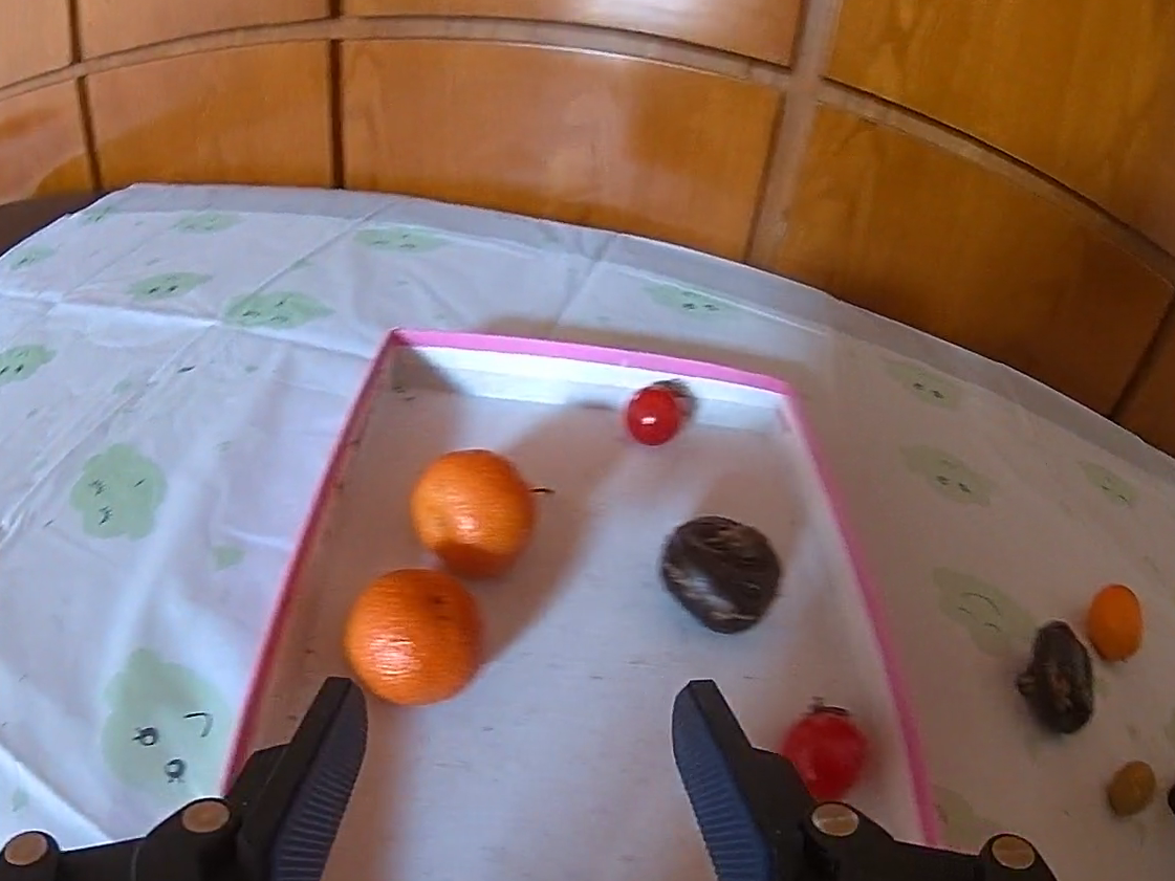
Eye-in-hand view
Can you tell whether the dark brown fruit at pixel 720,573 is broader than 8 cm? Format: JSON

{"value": false}

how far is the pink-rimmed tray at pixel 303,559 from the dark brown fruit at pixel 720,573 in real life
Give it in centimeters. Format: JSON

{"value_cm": 13.1}

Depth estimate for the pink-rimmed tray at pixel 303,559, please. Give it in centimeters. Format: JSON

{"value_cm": 18.7}

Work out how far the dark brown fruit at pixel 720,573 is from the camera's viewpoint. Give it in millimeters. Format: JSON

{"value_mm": 201}

